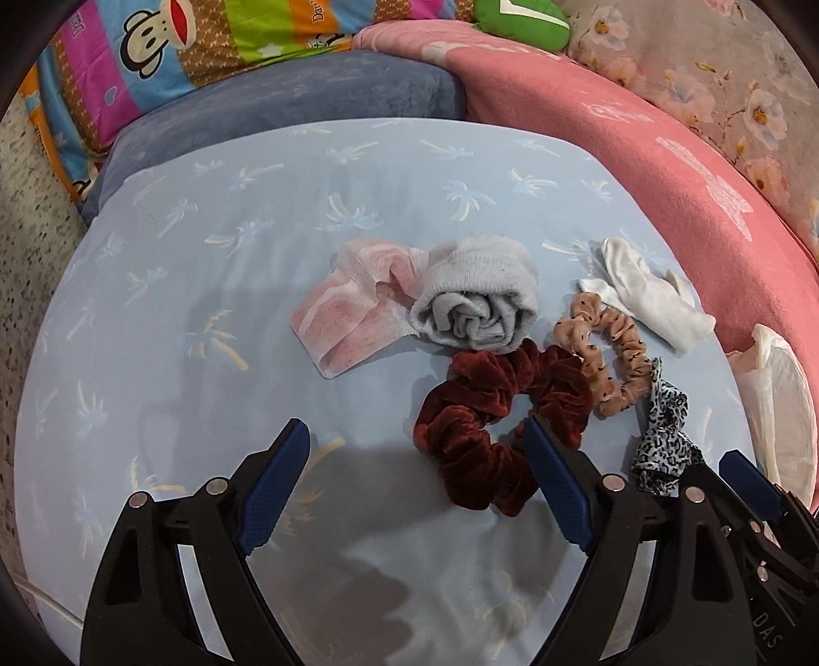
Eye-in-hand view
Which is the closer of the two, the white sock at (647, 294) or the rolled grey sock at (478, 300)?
The rolled grey sock.
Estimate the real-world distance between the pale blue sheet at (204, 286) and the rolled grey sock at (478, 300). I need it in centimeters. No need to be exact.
17 cm.
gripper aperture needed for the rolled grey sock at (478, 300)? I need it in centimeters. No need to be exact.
5 cm.
